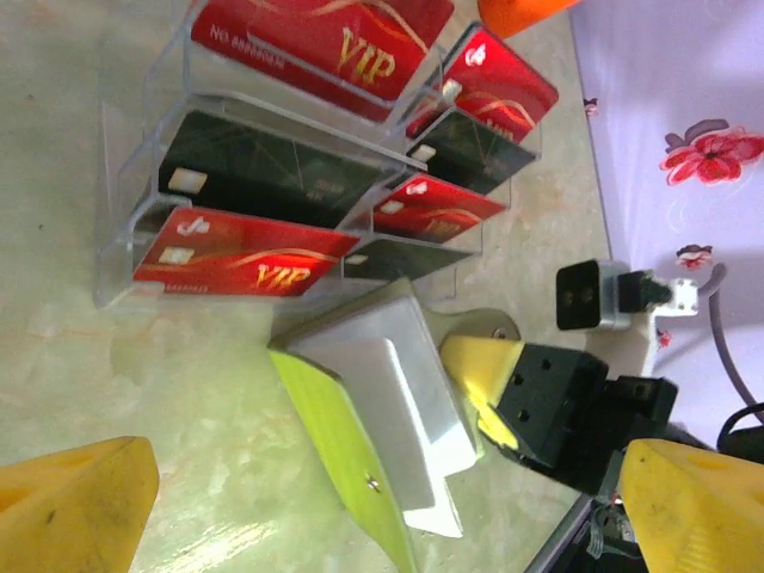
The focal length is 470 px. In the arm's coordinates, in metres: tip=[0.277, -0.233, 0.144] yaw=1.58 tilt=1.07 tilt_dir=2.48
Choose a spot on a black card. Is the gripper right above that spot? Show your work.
Black card: at (223, 164)
Going straight down, the gripper lands at: (134, 416)
Gap right in the image ≈ -0.006 m (measured parallel to the ground, though from here the point appears right of the landing spot)
Gap up in the image ≈ 0.083 m
Image right, in the arm's axes = (cos(yaw), sin(yaw)) = (cos(1.58), sin(1.58)) = (-0.009, 1.000)
Image up, in the arm's axes = (-sin(yaw), cos(yaw)) = (-1.000, -0.009)
Move = gap right × image right + gap up × image up = -0.006 × (-0.009, 1.000) + 0.083 × (-1.000, -0.009) = (-0.083, -0.007) m
Target = tip + move = (0.277, -0.233) + (-0.083, -0.007) = (0.194, -0.240) m
Distance to move = √((-0.083)² + (-0.007)²) = 0.083 m
Lined up (within 0.02 m)? 0.083 ≥ 0.02, so no
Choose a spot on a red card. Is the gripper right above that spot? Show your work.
Red card: at (205, 251)
Going straight down, the gripper lands at: (134, 416)
Gap right in the image ≈ 0.004 m
Gap up in the image ≈ 0.061 m
Image right, in the arm's axes = (cos(yaw), sin(yaw)) = (cos(1.58), sin(1.58)) = (-0.009, 1.000)
Image up, in the arm's axes = (-sin(yaw), cos(yaw)) = (-1.000, -0.009)
Move = gap right × image right + gap up × image up = 0.004 × (-0.009, 1.000) + 0.061 × (-1.000, -0.009) = (-0.061, 0.003) m
Target = tip + move = (0.277, -0.233) + (-0.061, 0.003) = (0.216, -0.230) m
Distance to move = √((-0.061)² + 0.003²) = 0.061 m
Lined up (within 0.02 m)? 0.061 ≥ 0.02, so no
